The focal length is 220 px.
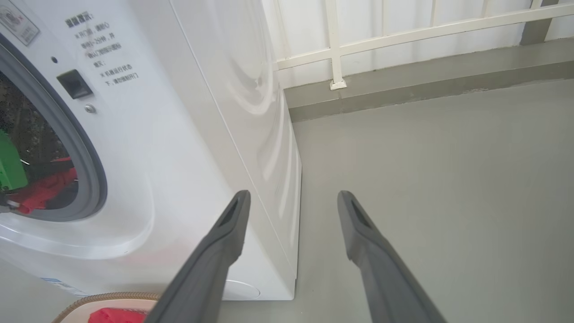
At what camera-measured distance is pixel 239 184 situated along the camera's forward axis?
0.241 m

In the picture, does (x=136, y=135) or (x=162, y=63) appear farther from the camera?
(x=136, y=135)

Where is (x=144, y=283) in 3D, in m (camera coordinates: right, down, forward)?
(-0.258, 0.223, 0.388)

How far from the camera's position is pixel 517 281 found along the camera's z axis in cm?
34.7

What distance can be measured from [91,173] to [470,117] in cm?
97.9

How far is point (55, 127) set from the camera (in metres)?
0.202

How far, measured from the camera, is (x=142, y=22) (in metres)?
0.134

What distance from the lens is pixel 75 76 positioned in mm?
170

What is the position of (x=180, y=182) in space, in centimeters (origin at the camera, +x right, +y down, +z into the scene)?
(-10.4, 2.1, 21.3)

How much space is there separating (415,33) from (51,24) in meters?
0.984

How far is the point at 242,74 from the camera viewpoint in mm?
290

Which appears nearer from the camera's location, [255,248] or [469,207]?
[255,248]

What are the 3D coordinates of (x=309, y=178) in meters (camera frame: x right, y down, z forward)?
(0.071, 0.054, 0.670)

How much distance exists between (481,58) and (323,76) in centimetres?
64.4

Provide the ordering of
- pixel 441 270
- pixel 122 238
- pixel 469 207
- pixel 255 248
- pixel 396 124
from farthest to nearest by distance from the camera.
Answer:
pixel 396 124 → pixel 469 207 → pixel 441 270 → pixel 122 238 → pixel 255 248

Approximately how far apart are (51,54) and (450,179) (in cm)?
73.0

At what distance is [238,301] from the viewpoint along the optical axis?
436 millimetres

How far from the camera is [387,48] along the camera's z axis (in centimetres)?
88.2

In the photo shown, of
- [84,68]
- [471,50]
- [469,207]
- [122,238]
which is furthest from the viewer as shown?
[471,50]

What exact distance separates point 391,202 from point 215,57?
1.659 feet

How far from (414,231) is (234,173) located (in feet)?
1.408

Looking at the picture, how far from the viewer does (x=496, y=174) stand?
524 millimetres

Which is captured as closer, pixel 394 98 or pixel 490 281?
pixel 490 281
